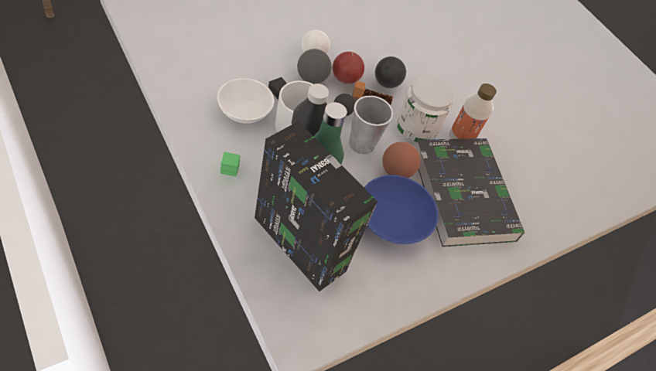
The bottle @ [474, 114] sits 1.053m from the camera.
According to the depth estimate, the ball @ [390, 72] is 1.130m from the camera.
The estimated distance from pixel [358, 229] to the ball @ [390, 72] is 0.445m.
